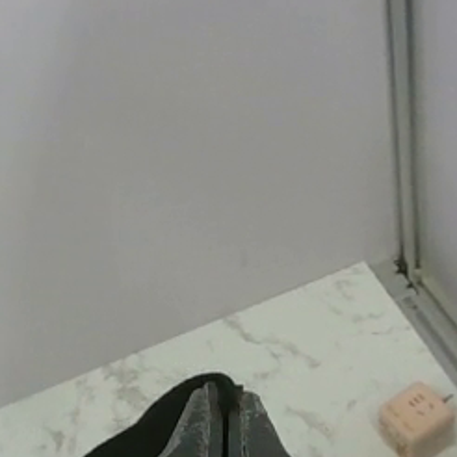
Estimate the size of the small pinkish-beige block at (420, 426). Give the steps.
Real size ≈ 7.2 cm
Endpoints: (394, 395), (440, 449)
Apparent size = sqrt((440 - 394)^2 + (449 - 395)^2) = 71 px
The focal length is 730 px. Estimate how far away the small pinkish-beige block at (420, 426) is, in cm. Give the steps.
Depth = focal length * real size / apparent size = 730 * 7.2 / 71 = 74.0 cm
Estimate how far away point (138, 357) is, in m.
0.937
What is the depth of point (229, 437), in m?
0.116
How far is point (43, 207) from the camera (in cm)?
75.6
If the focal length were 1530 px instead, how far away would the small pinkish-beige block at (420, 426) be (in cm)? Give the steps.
Depth = focal length * real size / apparent size = 1530 * 7.2 / 71 = 155.2 cm
